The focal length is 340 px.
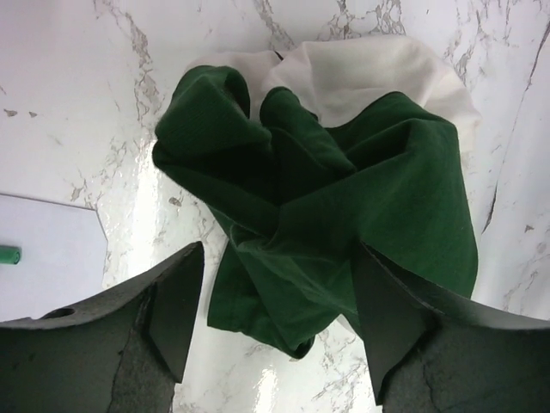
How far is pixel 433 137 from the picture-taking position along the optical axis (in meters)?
0.146

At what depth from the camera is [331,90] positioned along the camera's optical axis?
0.264m

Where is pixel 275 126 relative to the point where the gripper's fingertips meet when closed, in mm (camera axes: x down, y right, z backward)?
(-55, 0, -3)

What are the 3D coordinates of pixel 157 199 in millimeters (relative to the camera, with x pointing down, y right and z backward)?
(-7, -96, -265)

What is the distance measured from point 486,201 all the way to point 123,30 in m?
0.347

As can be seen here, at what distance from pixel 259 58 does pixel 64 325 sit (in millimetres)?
217

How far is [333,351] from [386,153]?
9.56 inches

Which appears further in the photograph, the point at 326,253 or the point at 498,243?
the point at 498,243

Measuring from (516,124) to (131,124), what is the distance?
0.339m

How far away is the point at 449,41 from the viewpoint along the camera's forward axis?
282mm

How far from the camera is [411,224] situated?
152mm

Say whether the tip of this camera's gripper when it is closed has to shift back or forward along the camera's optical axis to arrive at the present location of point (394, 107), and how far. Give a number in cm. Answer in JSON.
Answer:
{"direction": "forward", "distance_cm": 5.2}

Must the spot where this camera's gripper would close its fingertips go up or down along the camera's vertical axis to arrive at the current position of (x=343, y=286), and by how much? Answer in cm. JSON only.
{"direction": "down", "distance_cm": 1.8}

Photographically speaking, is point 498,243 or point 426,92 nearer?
point 426,92

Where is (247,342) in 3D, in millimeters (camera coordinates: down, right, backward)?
(125, -30, -312)

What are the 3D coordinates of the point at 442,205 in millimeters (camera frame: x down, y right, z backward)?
(-1, 74, -153)

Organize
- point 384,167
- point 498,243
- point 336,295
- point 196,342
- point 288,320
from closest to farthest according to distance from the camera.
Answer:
point 384,167 → point 336,295 → point 288,320 → point 196,342 → point 498,243

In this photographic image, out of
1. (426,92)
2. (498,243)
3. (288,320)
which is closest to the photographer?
(426,92)

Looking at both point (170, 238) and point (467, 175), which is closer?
point (170, 238)

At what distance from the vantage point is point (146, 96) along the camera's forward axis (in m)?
0.247

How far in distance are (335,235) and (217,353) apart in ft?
0.743

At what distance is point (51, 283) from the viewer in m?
0.264

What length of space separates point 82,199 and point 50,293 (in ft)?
0.271

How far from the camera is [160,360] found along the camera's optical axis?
94 millimetres

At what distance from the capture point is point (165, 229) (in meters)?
0.272

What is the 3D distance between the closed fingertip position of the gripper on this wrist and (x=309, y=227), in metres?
0.025

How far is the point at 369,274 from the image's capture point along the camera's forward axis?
117mm
